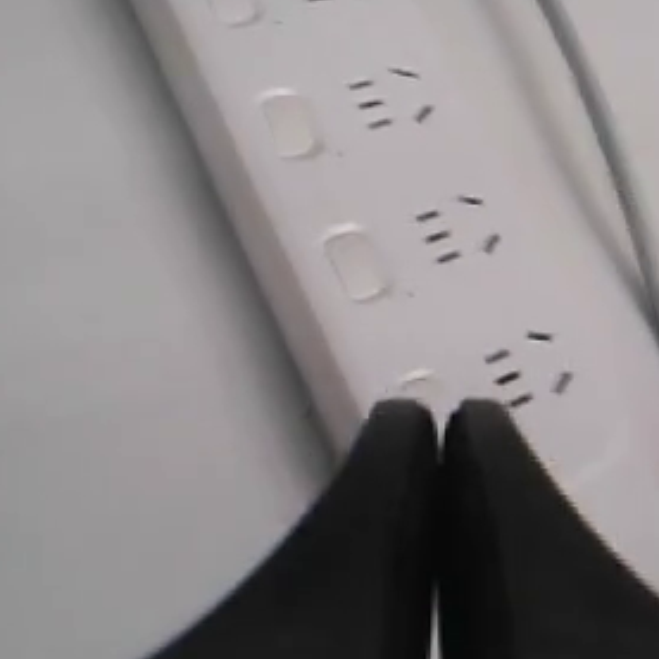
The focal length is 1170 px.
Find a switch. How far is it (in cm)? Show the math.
Position in the image: (348, 248)
Endpoints: (341, 230), (373, 298)
Size in pixels = sqrt((373 - 341)**2 + (298 - 230)**2) = 75 px
True size ~ 2.0 cm
Depth = focal length * true size / size in pixels = 1170 * 2.0 / 75 = 31.2 cm
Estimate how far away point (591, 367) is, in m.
0.31
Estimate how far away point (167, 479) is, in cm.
28.4
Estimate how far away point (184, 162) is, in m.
0.32
